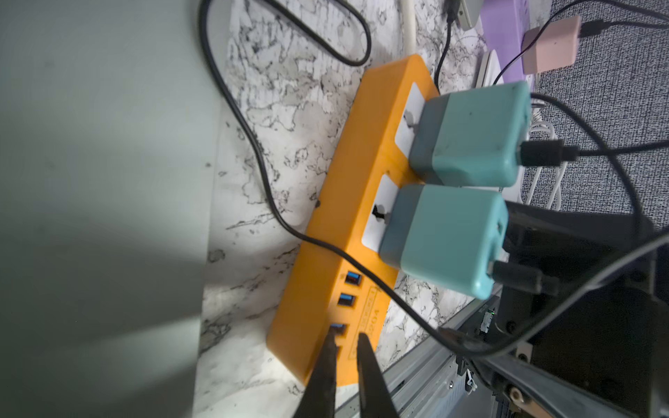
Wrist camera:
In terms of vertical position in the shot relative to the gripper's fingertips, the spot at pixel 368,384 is further down.
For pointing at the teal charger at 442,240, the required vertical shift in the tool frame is up.
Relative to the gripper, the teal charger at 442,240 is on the right.
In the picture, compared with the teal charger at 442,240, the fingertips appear lower.
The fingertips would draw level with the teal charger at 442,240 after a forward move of 1.9 cm.
